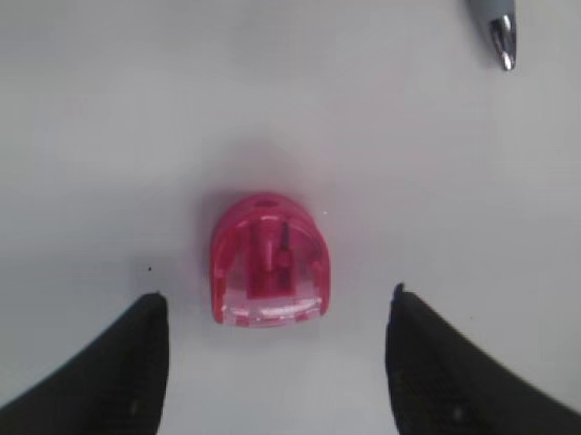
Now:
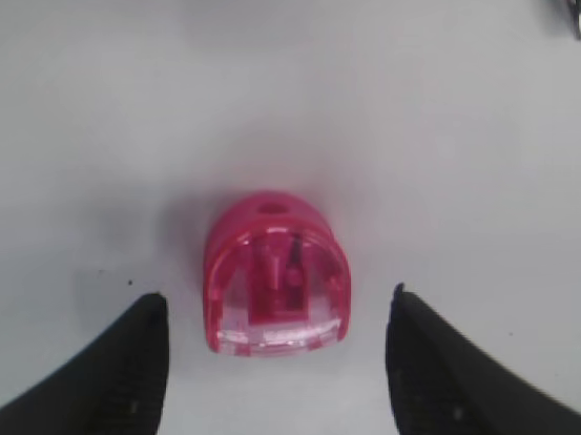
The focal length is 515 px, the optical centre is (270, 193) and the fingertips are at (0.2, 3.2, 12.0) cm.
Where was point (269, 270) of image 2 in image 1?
[263, 253]
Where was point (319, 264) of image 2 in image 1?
[304, 248]
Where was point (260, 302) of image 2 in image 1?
[256, 280]
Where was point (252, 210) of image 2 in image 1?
[250, 204]
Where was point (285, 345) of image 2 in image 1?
[277, 317]
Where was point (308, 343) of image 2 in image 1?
[296, 315]
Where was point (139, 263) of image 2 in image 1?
[159, 253]
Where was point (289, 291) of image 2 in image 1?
[280, 271]
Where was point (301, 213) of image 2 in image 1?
[289, 206]
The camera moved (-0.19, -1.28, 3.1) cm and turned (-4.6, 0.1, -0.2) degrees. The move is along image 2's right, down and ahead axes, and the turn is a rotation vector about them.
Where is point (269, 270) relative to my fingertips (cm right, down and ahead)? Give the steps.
Same point in image 1: (263, 253)
Lens distortion: small
With the camera's turn undone = (263, 253) rotated by (4.6, -0.1, 0.2) degrees = (262, 211)
Parallax in y = 211 − 270 = -59 px
Pixels from centre = 211 − 193 = 18 px
Depth = (focal length × move down − pixels from centre × move ahead) / parallax = (515 × (-1.28) − 18 × 3.1) / (-59) = (-659.2 − 55.8) / (-59) = -715 / (-59) = 12.1 cm
Right of the camera = (x − centre x) × depth / focal length = (269 − 270) × 12.1 / 515 = 0.0 cm
Down from the camera = (y − centre y) × depth / focal length = (270 − 193) × 12.1 / 515 = 1.8 cm
Offset = (right, down, depth) − fingertips = (0.0, 1.8, 12.1) − (0.2, 3.2, 12.0) = (-0.2, -1.4, 0.1) cm
Between the fingers? maybe
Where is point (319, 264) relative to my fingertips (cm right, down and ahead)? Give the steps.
Same point in image 1: (304, 248)
Lens distortion: small
With the camera's turn undone = (304, 248) rotated by (4.6, -0.1, 0.2) degrees = (303, 207)
Parallax in y = 207 − 264 = -57 px
Pixels from centre = 207 − 193 = 14 px
Depth = (focal length × move down − pixels from centre × move ahead) / parallax = (515 × (-1.28) − 14 × 3.1) / (-57) = (-659.2 − 43.4) / (-57) = -702.6 / (-57) = 12.3 cm
Right of the camera = (x − centre x) × depth / focal length = (319 − 270) × 12.3 / 515 = 1.2 cm
Down from the camera = (y − centre y) × depth / focal length = (264 − 193) × 12.3 / 515 = 1.7 cm
Offset = (right, down, depth) − fingertips = (1.2, 1.7, 12.3) − (0.2, 3.2, 12.0) = (1.0, -1.5, 0.3) cm
Between the fingers? maybe
